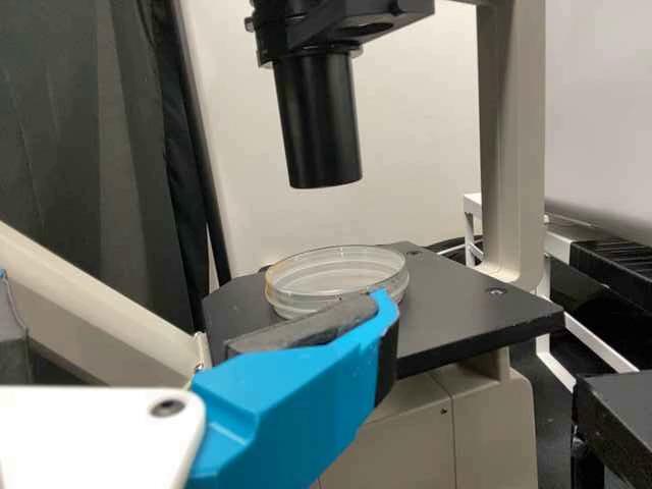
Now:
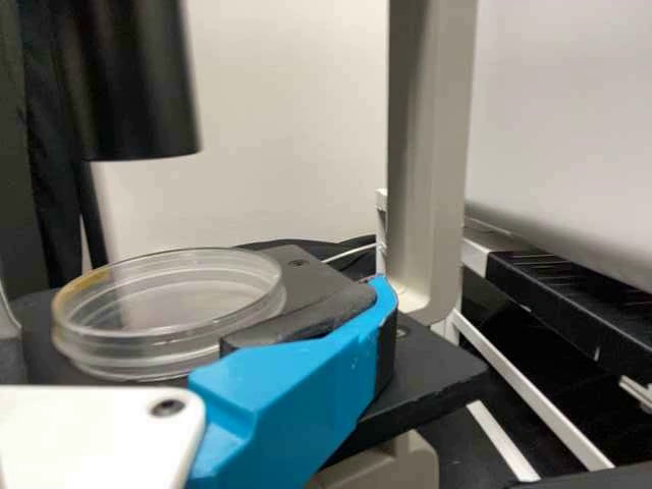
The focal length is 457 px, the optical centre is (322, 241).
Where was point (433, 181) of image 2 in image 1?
[518, 185]
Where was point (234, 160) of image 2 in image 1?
hidden
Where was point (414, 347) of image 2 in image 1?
[509, 299]
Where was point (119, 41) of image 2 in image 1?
[322, 117]
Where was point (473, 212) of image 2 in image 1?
[555, 209]
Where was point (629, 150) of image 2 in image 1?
out of view
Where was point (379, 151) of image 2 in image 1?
[466, 160]
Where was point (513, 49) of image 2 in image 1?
[583, 75]
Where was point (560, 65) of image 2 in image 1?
[621, 88]
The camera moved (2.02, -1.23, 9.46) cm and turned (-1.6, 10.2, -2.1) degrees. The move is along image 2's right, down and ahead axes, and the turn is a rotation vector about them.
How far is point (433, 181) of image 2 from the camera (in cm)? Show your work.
In image 1: (518, 185)
Lens distortion: small
Corrected for the turn = (518, 185) rotated by (1.6, -10.2, 2.1) degrees = (430, 181)
Disparity in x = 430 - 433 = -3 px, too small to triangulate
Estimated depth ≈ 20.8 cm
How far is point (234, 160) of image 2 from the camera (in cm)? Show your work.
In image 1: hidden, so can't triangulate
Estimated depth ≈ 87.8 cm
